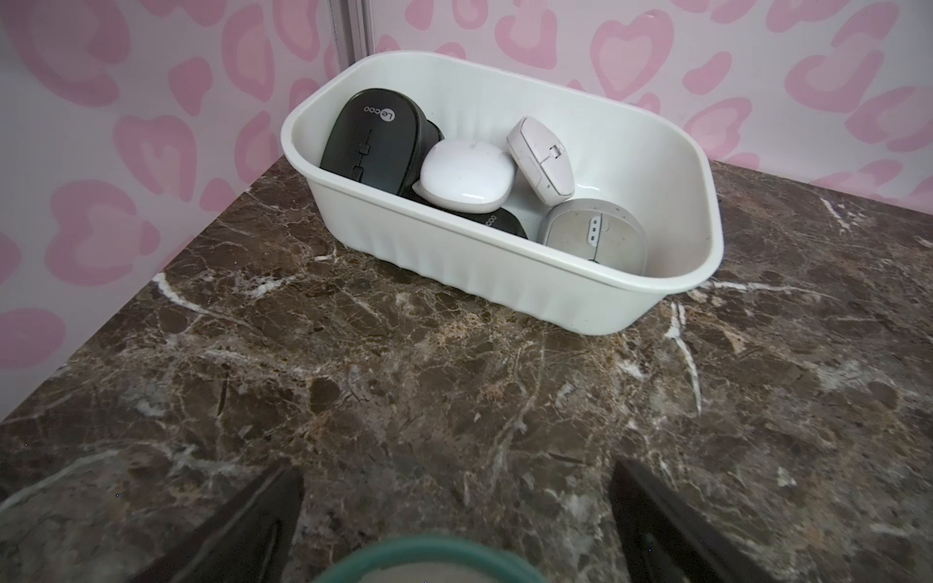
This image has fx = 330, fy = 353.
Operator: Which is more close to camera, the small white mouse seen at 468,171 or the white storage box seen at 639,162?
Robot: I'd say the small white mouse.
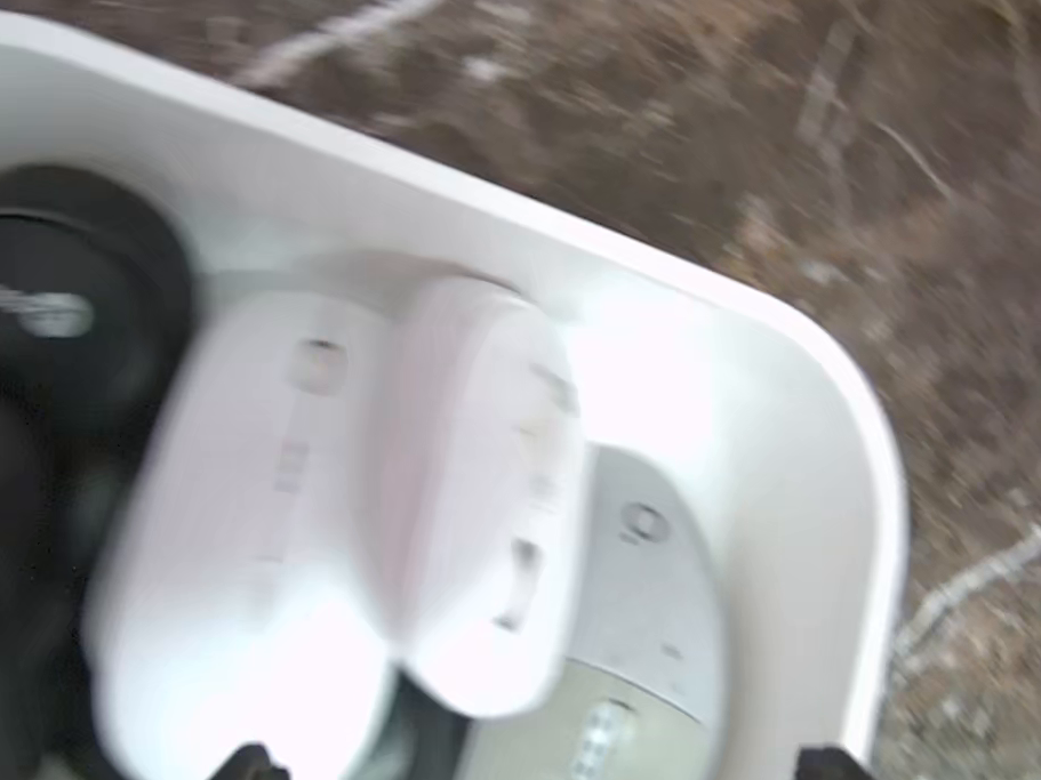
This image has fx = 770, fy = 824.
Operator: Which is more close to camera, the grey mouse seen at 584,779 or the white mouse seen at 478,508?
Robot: I'd say the white mouse.
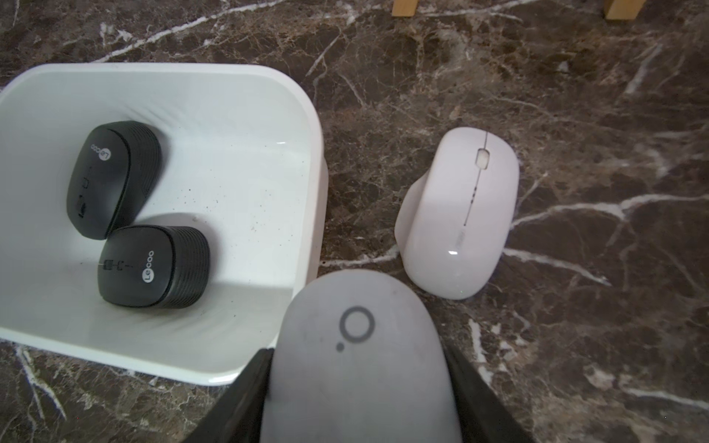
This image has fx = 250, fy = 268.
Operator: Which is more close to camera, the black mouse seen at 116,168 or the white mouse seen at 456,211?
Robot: I'd say the white mouse.
